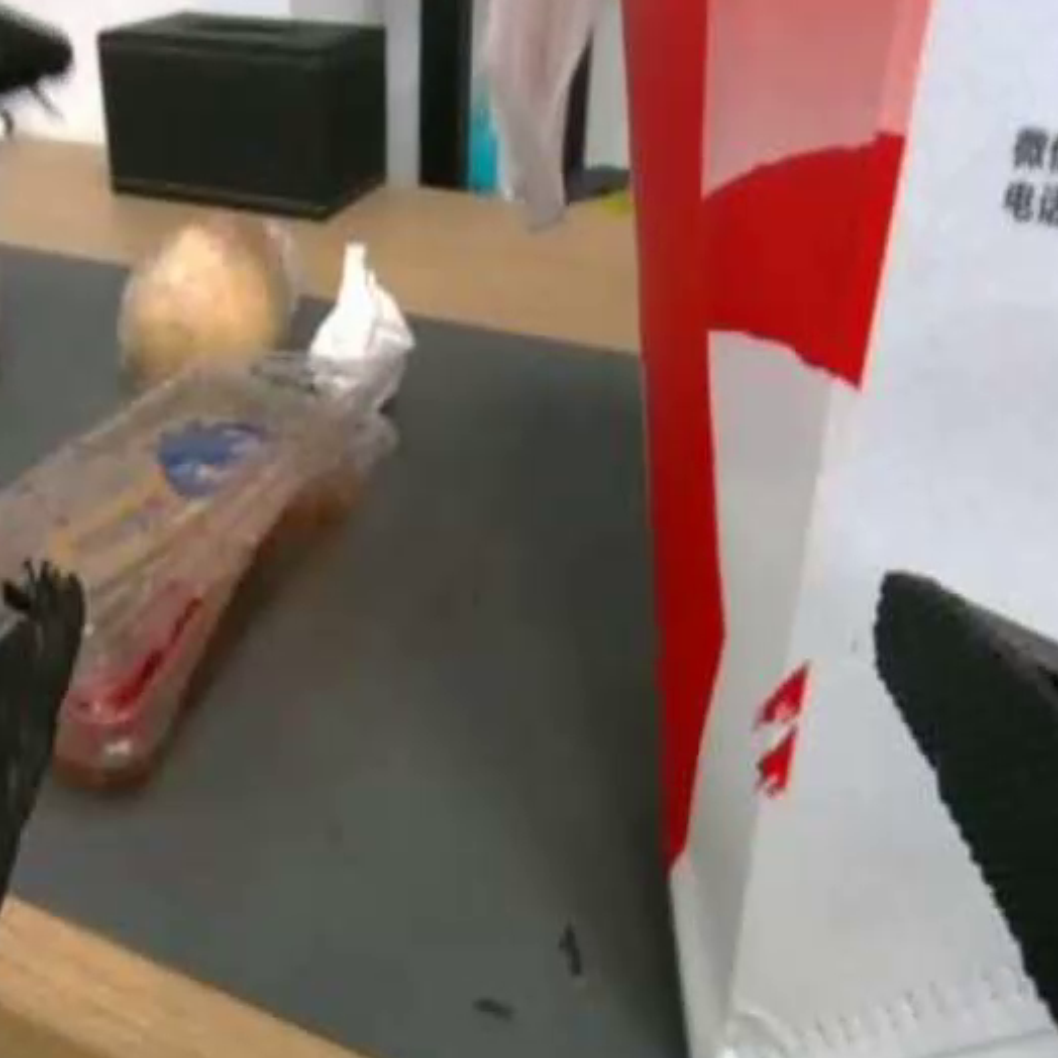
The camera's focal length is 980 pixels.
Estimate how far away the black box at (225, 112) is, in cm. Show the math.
Real size ≈ 22.3 cm
Opposite edges: (106, 103), (384, 125)
Apparent size = √((384 - 106)² + (125 - 103)²) = 279 px
Depth = focal length · real size / apparent size = 980 · 22.3 / 279 = 78.3 cm
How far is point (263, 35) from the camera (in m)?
0.76
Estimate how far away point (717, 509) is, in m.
0.21
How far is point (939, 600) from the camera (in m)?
0.11
